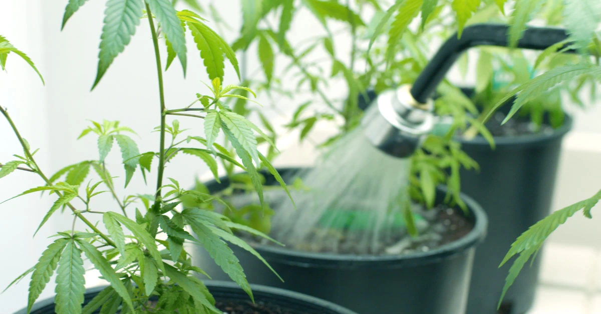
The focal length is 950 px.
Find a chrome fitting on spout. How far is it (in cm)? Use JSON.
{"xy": [397, 122], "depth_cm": 88.1}
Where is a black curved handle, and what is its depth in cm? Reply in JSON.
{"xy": [480, 39], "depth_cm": 77.7}
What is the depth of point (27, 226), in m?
0.867
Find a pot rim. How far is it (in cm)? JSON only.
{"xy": [380, 259], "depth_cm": 89.1}
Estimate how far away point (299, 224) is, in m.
1.054
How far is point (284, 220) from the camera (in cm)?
106.1
